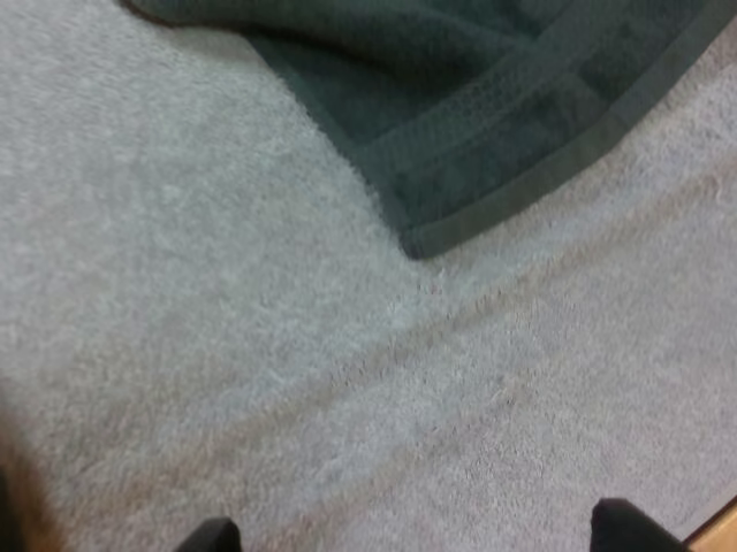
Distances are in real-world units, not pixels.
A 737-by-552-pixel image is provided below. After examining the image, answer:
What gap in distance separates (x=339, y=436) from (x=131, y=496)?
96mm

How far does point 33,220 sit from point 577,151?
27.9 cm

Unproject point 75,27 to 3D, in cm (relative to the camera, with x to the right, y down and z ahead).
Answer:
(-15.4, -13.0, 35.1)

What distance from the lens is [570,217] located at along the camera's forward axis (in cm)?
38.2

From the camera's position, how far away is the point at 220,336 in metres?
0.337

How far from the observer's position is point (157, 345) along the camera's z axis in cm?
33.1

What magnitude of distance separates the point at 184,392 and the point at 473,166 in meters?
0.186

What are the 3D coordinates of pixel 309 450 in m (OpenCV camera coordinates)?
(-0.036, 0.077, 0.335)

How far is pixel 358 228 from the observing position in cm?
36.0

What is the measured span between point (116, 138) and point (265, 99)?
7.6 cm

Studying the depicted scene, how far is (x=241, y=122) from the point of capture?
1.176ft

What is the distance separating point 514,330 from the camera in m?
0.365

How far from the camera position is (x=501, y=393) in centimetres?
35.7

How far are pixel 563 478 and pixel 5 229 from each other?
295mm

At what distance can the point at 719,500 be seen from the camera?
369 mm

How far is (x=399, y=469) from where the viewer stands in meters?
0.341

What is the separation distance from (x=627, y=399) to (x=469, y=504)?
101 millimetres

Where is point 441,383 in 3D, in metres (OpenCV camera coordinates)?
(0.029, 0.048, 0.353)
